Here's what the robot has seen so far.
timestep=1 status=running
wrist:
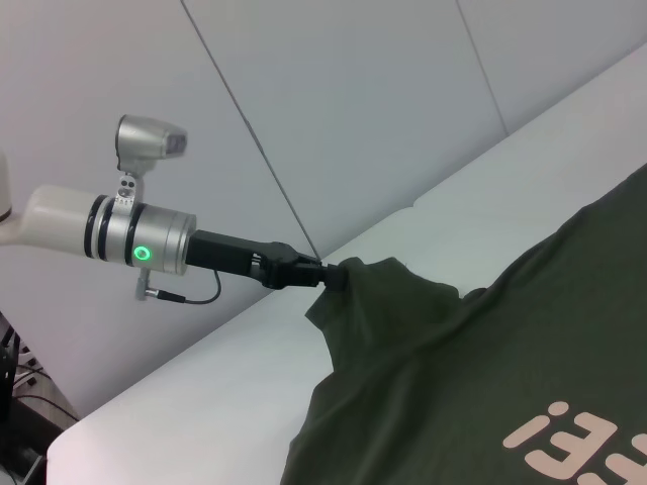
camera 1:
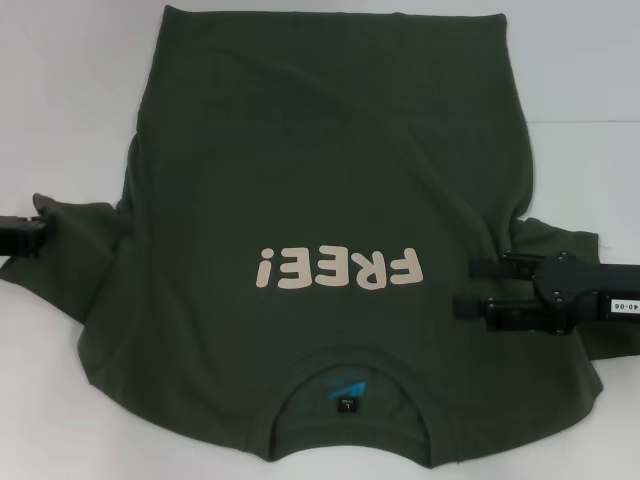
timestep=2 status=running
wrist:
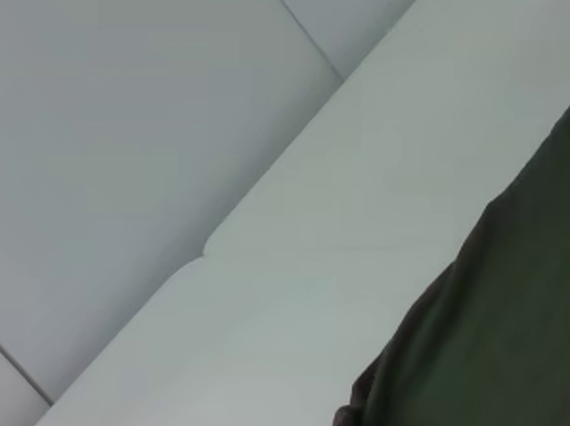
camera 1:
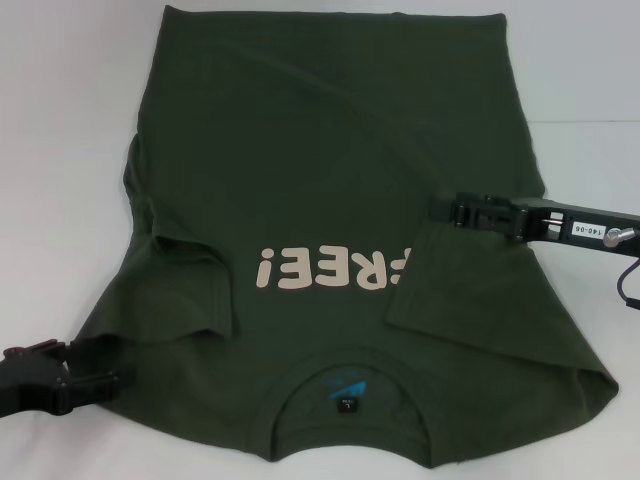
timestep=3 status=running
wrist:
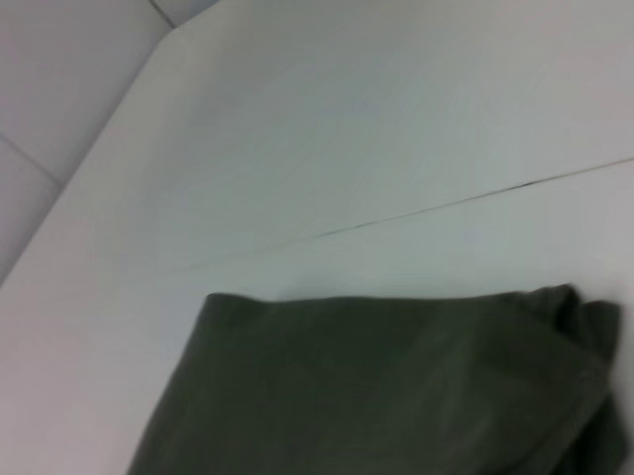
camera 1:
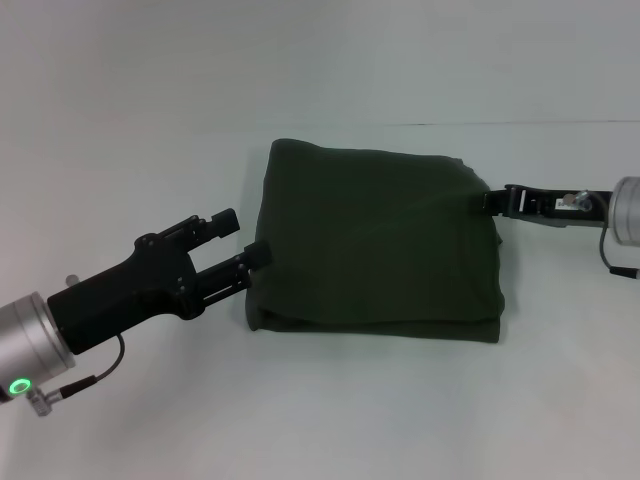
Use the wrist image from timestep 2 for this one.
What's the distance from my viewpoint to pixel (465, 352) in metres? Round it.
0.57 m
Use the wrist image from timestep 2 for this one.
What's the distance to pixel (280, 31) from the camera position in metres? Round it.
1.02 m
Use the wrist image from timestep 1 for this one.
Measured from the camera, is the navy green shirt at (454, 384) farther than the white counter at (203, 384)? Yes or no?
no
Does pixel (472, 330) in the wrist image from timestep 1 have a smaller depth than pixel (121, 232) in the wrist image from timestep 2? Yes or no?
yes
